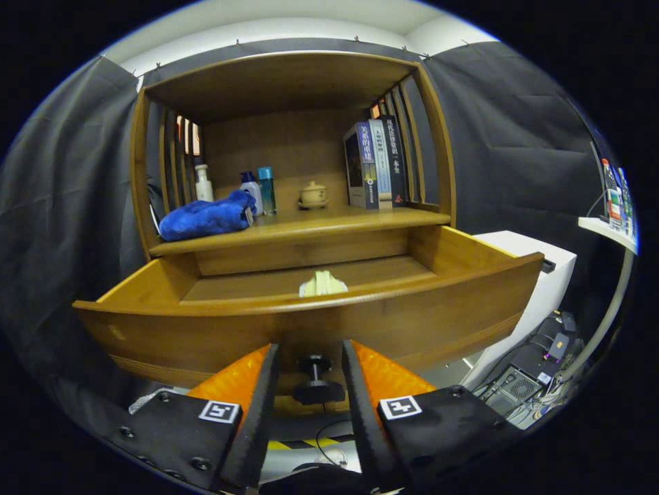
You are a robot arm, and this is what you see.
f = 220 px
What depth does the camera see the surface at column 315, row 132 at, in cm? approx. 63.1 cm
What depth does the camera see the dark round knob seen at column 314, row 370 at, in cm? approx. 12.8 cm
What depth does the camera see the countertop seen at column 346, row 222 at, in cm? approx. 38.0 cm
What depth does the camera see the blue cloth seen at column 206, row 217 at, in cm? approx. 35.3 cm
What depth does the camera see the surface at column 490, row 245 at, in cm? approx. 25.8 cm
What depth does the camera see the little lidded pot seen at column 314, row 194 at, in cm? approx. 59.7 cm
